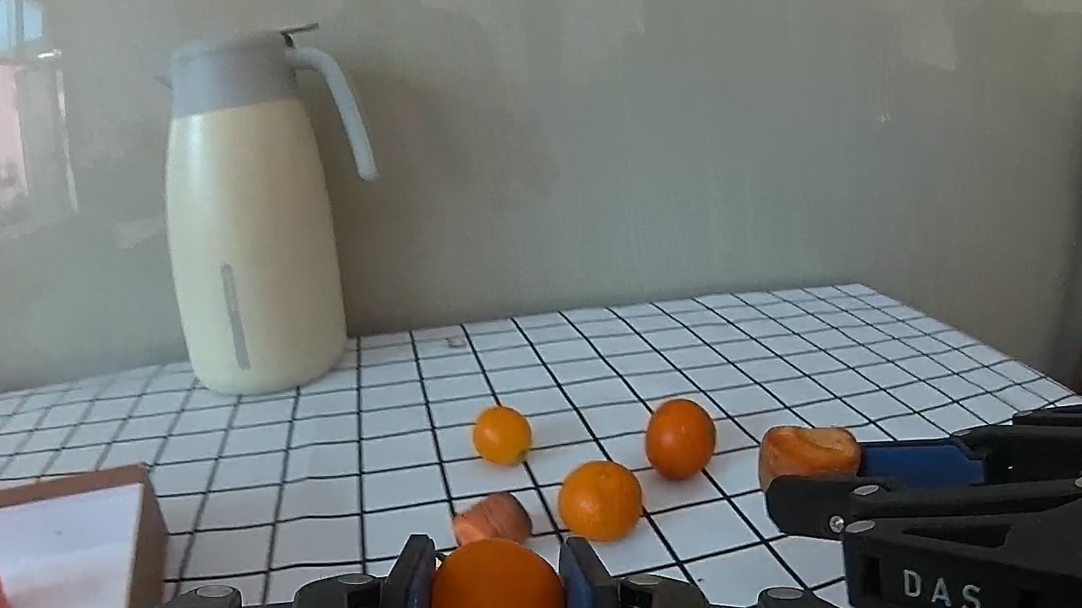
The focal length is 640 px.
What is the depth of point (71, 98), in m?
0.439
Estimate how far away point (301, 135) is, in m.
0.428
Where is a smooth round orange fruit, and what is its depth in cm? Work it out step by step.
Location: (682, 434)
Edge pixels: (653, 468), (705, 411)
Apparent span = √((705 - 653)² + (468 - 411)²) = 77 px
Physical span ≈ 4.1 cm
Depth = focal length × physical span / apparent span = 640 × 4.1 / 77 = 34.1 cm
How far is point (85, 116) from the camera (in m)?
0.449
